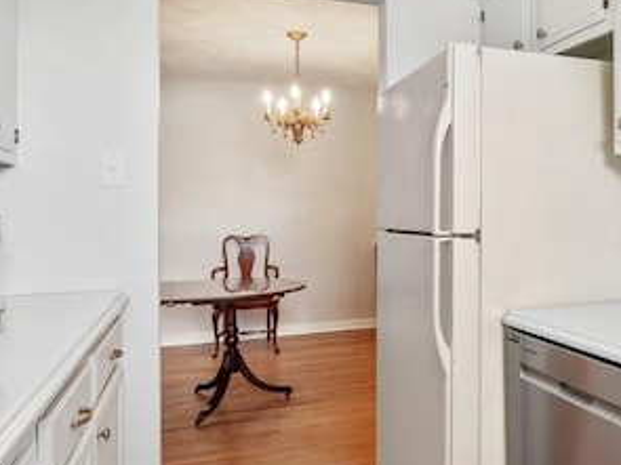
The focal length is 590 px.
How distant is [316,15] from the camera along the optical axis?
365 cm

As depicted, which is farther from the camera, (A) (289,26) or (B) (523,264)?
(A) (289,26)

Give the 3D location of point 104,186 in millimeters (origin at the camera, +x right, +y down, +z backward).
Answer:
(-703, -166, -2214)

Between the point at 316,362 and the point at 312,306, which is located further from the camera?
the point at 312,306

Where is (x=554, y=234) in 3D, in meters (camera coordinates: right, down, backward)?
(0.72, 0.01, -1.64)

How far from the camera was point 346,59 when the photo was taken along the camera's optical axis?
4.69 m

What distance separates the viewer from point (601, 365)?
47.7 inches

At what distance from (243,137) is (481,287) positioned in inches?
166

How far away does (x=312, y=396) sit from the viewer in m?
3.78

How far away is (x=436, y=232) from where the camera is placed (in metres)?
1.66

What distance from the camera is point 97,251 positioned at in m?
2.21

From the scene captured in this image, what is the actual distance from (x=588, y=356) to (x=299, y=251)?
4.49 m

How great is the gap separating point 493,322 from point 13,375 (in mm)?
1139

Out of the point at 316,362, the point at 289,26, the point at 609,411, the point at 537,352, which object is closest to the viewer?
the point at 609,411

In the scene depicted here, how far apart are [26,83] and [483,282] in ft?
5.51

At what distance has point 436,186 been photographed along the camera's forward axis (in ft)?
5.46

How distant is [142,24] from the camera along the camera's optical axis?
2.22 meters

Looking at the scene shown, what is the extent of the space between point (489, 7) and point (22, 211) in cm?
195

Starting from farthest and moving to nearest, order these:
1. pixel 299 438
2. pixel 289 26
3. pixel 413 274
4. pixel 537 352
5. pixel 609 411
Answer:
pixel 289 26 > pixel 299 438 > pixel 413 274 > pixel 537 352 > pixel 609 411

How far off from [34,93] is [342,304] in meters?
4.01

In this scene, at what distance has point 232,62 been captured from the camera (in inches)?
193

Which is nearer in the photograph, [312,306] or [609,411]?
[609,411]

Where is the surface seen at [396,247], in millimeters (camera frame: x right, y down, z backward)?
(313, 51, -2043)
